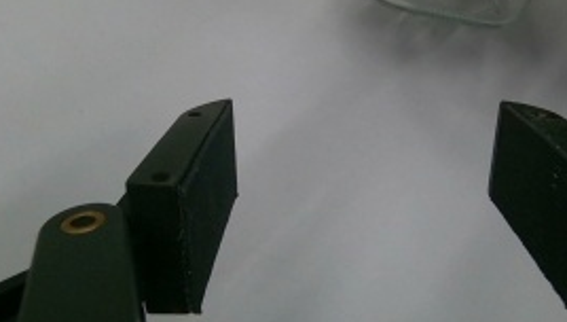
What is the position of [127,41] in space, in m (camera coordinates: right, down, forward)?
(-0.065, -0.050, 0.195)

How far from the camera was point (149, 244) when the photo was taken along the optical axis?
75 millimetres

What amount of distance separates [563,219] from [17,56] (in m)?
0.195

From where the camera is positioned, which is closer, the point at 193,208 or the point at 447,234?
the point at 193,208

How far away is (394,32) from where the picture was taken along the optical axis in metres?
0.217

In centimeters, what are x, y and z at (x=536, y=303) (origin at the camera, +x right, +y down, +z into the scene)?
(9.3, 5.3, 16.6)

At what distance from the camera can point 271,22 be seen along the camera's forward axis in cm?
21.0

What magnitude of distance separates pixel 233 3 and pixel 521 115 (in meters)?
0.155

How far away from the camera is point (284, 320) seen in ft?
0.505

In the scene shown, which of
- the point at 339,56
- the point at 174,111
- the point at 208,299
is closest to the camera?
the point at 208,299

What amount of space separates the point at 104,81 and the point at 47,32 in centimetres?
3.4

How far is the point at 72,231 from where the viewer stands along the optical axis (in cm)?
7.2

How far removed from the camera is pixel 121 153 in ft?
0.567

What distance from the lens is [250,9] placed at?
212mm

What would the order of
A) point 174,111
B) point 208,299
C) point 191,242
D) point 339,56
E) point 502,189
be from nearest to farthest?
point 191,242 → point 502,189 → point 208,299 → point 174,111 → point 339,56

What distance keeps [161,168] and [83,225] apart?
15 millimetres

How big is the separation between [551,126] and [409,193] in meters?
0.096

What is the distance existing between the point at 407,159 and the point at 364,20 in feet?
0.250

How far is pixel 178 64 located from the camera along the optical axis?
0.634 ft

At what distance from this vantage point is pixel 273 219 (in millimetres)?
169

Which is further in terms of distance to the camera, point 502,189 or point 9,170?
point 9,170

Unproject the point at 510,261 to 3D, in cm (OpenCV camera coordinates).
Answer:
(8.7, 3.9, 17.2)

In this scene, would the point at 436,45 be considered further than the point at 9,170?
Yes
